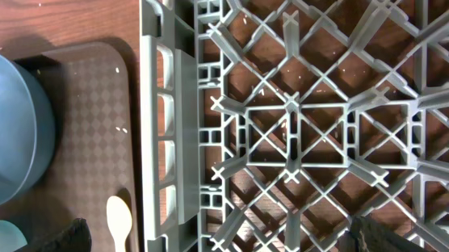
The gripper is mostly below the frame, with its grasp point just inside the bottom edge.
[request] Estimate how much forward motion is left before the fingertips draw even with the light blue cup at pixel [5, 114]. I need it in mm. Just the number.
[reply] 291
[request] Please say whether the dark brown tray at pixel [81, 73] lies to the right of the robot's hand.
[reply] no
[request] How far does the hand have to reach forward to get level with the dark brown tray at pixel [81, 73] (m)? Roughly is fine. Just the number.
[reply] 0.27
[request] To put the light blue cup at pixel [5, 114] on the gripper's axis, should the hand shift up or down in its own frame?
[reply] down
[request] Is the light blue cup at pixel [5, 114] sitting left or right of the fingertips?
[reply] left
